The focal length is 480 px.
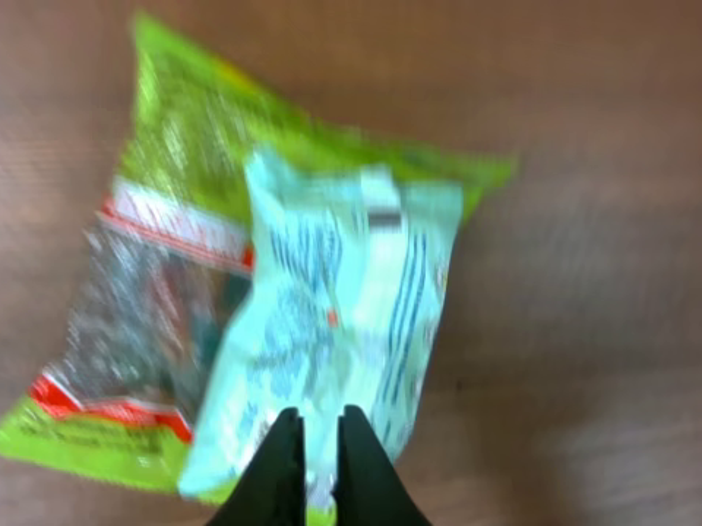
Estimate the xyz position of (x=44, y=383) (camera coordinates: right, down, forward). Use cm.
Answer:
(-11.1, 4.4, 16.4)

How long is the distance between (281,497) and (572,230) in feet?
0.681

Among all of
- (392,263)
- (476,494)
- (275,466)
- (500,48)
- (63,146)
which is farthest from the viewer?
(476,494)

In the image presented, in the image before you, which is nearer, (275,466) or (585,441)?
(275,466)

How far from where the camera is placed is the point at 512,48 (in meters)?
0.212

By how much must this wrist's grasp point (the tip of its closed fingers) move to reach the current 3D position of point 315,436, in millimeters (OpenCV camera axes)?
(-5, 21, 56)

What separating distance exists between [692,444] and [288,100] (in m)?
0.274

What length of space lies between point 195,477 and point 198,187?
106 mm

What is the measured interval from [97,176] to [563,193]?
0.203m

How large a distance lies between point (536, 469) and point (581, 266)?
104 millimetres

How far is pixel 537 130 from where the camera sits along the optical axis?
219 millimetres

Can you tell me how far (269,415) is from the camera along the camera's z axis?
15.5 cm

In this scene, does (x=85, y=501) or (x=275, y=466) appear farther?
(x=85, y=501)

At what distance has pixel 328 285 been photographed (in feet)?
0.499

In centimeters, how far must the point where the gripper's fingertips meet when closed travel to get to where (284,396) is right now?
6.3

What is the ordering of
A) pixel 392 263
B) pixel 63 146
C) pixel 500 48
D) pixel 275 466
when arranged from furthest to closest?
pixel 500 48, pixel 63 146, pixel 392 263, pixel 275 466

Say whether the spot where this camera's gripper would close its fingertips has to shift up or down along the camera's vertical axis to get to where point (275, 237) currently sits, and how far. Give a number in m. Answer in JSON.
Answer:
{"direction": "up", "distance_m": 0.042}

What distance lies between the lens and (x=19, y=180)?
0.172 metres

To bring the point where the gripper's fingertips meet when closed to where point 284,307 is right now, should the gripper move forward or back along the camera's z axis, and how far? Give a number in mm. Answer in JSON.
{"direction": "forward", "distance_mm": 60}

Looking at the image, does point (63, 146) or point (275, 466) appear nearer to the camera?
point (275, 466)

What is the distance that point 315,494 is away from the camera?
155 mm

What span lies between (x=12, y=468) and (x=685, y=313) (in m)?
0.320

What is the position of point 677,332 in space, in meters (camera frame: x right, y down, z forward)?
(0.167, 0.036, 0.251)

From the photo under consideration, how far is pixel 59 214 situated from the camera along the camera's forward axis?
17.7 centimetres

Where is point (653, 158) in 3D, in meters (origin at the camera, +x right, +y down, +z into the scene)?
(0.145, -0.050, 0.235)

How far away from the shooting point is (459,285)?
0.219 metres

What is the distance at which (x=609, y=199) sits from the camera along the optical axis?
23.2cm
